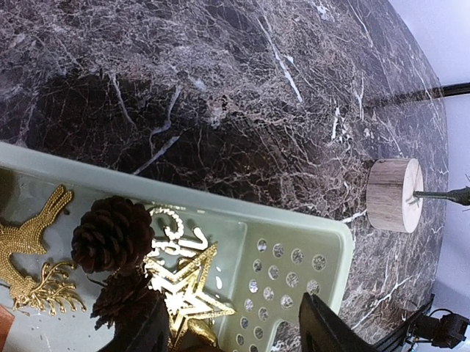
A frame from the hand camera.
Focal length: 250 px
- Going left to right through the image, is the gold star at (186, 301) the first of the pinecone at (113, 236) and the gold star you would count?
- no
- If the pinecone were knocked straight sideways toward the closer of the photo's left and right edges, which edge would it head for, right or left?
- left
